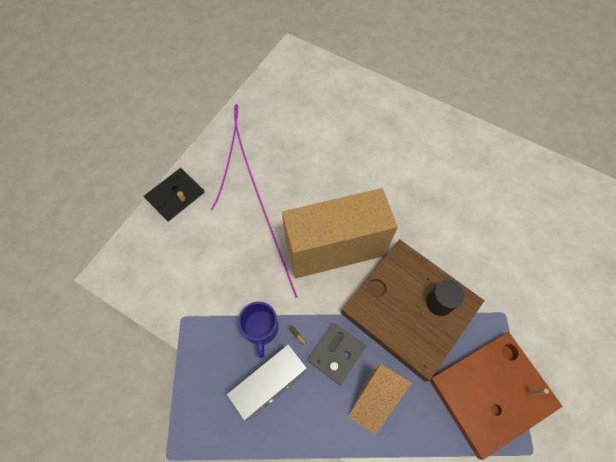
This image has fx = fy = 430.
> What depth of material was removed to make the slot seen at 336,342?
10 mm.
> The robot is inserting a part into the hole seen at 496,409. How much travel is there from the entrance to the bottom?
16 mm.
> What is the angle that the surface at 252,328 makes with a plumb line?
90 deg.
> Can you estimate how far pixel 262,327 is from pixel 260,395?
153 mm.
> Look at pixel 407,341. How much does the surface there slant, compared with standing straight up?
90 deg.
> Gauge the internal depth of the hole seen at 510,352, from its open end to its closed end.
24 mm.
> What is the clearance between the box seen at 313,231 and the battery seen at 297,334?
98 mm.
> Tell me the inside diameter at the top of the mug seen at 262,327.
65 mm.
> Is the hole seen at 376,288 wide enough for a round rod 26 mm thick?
Yes.
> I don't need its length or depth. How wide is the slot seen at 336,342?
15 mm.
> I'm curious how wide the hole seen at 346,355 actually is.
16 mm.
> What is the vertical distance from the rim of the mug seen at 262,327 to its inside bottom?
58 mm.
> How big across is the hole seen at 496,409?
20 mm.
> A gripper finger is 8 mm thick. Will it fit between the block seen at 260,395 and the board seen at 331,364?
Yes.
